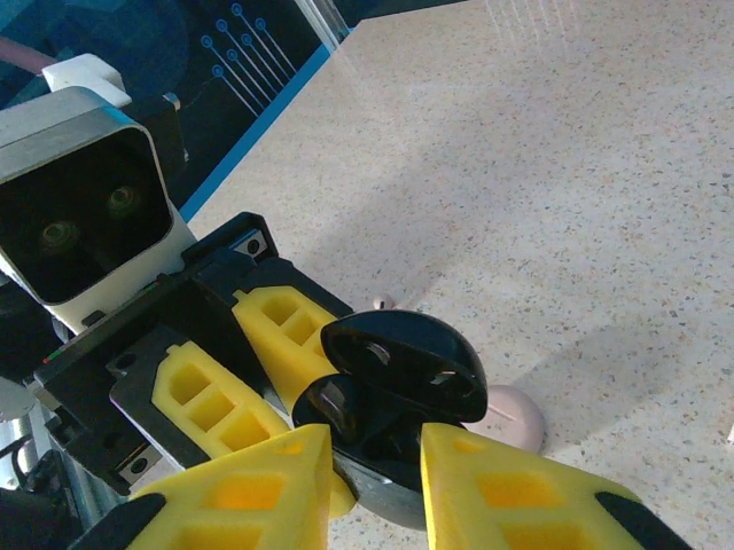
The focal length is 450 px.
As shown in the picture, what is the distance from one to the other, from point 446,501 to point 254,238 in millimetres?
137

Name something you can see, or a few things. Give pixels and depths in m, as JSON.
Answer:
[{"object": "pale pink round charging case", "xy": [510, 415], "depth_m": 0.253}]

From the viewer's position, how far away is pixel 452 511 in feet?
0.20

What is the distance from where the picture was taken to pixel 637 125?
0.34 m

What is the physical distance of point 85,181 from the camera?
10.6 centimetres

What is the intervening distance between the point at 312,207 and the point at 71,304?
0.39 m

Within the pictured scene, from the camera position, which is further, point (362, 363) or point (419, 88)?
point (419, 88)

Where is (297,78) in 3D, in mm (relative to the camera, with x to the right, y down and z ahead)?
(-128, -363, 805)

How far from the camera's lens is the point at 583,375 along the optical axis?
26.5 centimetres

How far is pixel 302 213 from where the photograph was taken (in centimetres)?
52.1

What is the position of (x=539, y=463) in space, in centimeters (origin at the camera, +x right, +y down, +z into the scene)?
(2.7, 2.9, 7.1)

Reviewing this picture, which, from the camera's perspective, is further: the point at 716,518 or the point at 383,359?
the point at 716,518

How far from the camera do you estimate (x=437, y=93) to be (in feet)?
1.69

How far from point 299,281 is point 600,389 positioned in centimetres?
19.8

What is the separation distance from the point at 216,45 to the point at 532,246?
2.069 feet

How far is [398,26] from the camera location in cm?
67.2

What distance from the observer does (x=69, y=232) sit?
4.36 inches

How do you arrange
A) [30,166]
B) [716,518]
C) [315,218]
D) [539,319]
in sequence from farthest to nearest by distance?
[315,218] > [539,319] > [716,518] > [30,166]
